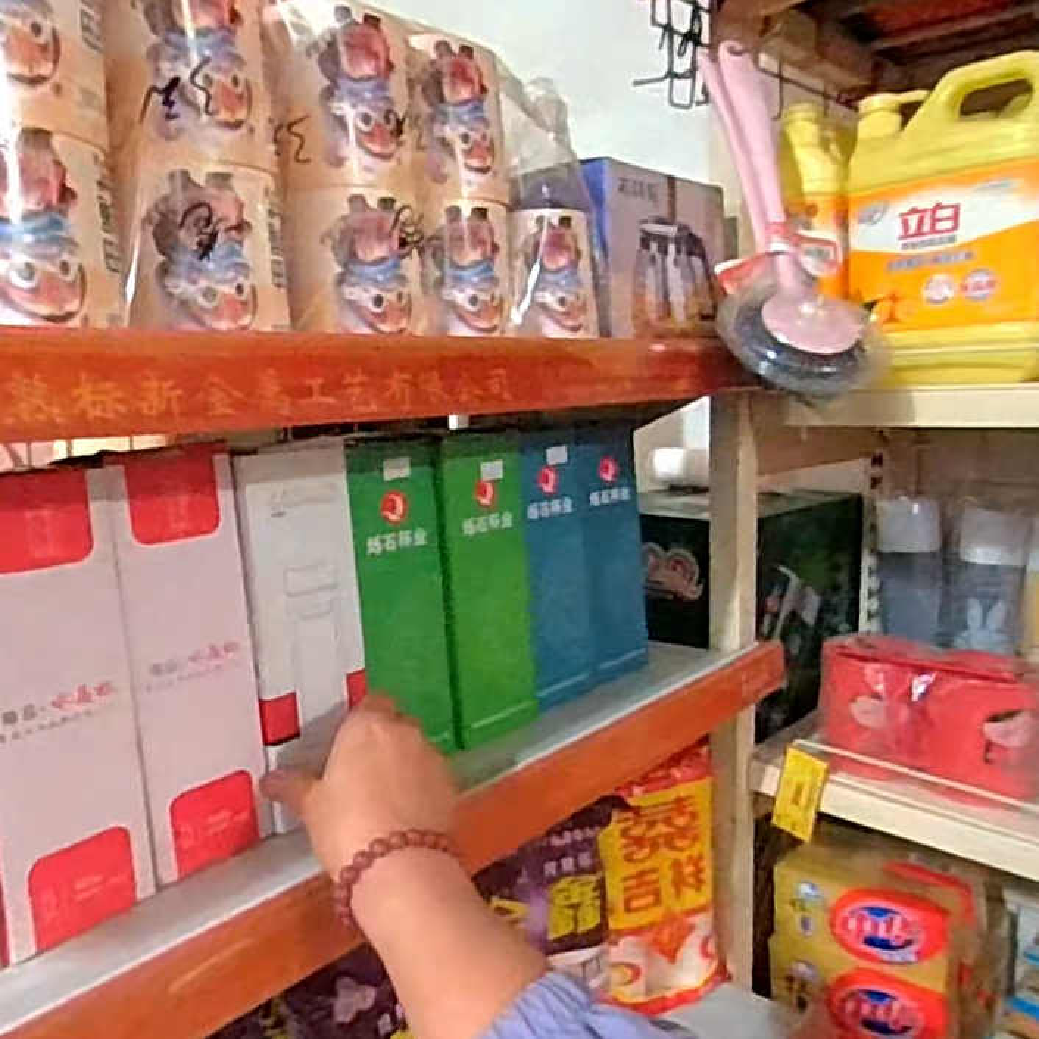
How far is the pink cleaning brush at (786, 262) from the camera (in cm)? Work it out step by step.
Opposite edges: (699, 59), (843, 393)
Actual span across the view ~ 26.6 cm
Span in pixels = sqrt((843 - 699)**2 + (393 - 59)**2) = 364 px
Focal length ~ 910 px
Depth = focal length * actual span / span in pixels = 910 * 26.6 / 364 = 66.5 cm
